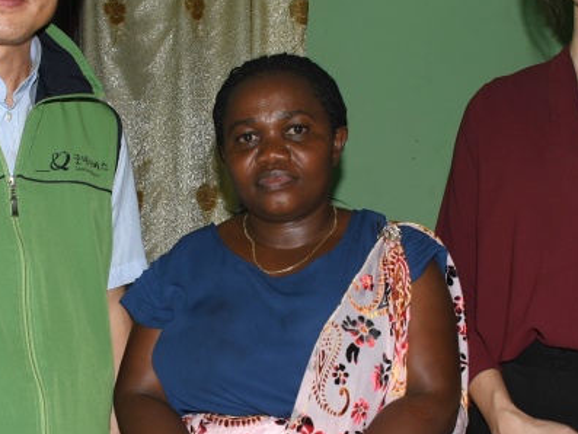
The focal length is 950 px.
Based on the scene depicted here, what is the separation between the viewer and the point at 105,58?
2.92 meters

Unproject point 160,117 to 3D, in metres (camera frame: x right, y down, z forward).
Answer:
(-0.40, -0.31, 2.95)

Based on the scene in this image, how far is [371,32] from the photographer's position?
305 centimetres

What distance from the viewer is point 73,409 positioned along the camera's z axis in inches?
52.6

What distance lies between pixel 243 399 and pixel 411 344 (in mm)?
268

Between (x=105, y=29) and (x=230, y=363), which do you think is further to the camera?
(x=105, y=29)

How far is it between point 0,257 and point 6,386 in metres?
0.17

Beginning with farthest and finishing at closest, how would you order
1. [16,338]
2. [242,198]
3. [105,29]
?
[105,29] > [242,198] > [16,338]

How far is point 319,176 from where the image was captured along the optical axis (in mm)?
1508

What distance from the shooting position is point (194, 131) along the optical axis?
2.96 meters

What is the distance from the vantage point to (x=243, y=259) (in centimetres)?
152

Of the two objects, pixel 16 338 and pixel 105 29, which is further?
pixel 105 29

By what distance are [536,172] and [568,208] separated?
78 mm

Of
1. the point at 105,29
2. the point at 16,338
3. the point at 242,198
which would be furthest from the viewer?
the point at 105,29

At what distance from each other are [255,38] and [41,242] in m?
1.74

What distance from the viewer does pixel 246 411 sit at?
1.45 metres

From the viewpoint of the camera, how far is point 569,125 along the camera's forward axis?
4.71 feet

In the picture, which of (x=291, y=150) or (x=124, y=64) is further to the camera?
(x=124, y=64)

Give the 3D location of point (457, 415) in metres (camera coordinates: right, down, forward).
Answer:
(0.26, 0.30, 1.47)

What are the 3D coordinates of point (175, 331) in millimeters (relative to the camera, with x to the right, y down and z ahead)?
(-178, 179, 1486)

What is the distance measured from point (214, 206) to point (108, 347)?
5.20ft

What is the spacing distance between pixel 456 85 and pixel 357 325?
6.05ft

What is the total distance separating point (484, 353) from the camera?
1.49 metres
